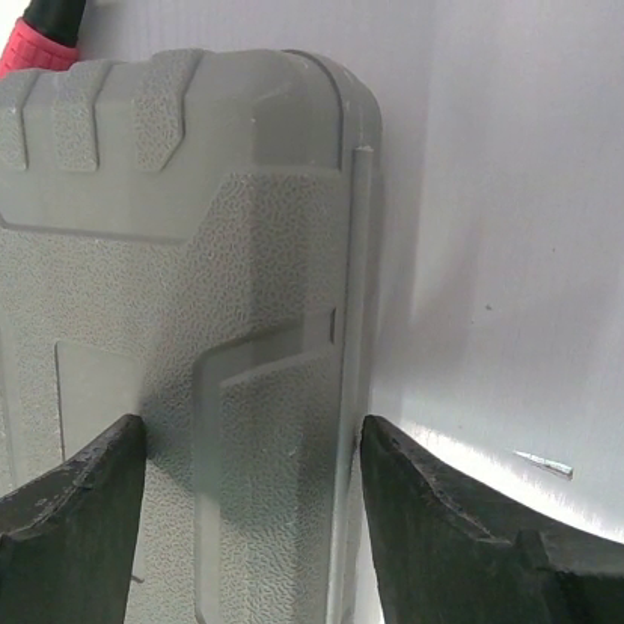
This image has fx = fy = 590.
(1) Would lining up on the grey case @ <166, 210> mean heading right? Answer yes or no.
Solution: no
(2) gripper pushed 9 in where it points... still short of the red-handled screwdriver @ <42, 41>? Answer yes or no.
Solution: no
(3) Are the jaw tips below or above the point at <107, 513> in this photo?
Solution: above
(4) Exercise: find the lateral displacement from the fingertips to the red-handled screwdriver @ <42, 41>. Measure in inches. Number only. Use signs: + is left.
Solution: +2.6
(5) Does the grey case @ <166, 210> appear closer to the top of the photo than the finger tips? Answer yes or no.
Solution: yes
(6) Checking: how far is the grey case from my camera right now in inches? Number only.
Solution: 4.6
